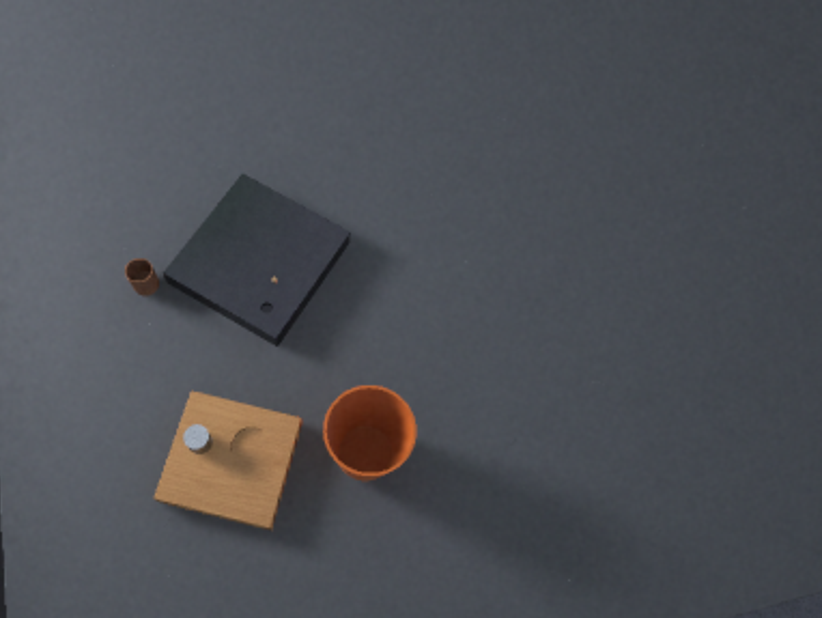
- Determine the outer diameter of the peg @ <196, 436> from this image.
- 2.5 centimeters
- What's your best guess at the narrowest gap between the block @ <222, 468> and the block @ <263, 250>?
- 7.9 centimeters
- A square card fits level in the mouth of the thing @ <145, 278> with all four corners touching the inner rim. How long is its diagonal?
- 2.8 centimeters
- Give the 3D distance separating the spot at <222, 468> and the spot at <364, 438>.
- 15.3 centimeters
